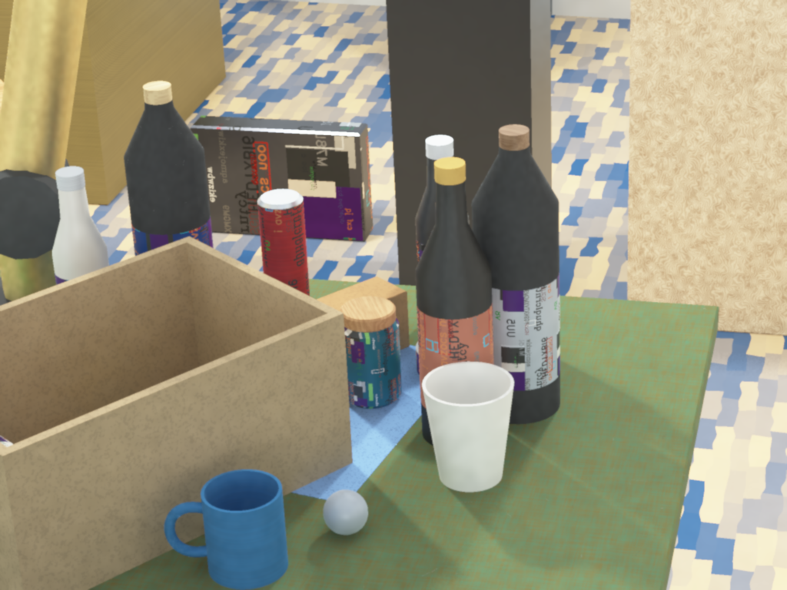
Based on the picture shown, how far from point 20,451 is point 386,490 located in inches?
15.59

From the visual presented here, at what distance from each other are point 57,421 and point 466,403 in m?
0.43

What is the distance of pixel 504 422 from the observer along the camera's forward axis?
72.89 inches

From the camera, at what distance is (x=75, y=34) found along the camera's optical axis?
6.885 feet

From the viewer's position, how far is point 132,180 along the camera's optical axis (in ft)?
6.79

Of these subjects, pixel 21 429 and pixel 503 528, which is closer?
pixel 503 528

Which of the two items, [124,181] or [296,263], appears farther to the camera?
[124,181]

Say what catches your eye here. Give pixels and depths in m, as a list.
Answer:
- bottle [452,285]: 1.866 m

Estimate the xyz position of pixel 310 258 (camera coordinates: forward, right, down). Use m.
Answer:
(3.806, -0.165, -0.073)

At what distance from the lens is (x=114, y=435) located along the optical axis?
171.9 cm

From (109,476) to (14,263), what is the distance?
1.776 feet

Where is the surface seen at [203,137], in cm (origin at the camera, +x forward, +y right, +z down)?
(384.4, -38.3, -31.8)

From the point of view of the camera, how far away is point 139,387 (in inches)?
80.55

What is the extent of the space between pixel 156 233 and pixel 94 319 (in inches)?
5.88

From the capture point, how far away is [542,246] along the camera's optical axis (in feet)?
6.26

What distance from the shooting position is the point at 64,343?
1962mm

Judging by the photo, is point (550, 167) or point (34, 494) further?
point (550, 167)

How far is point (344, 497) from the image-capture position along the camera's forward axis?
179.9 centimetres
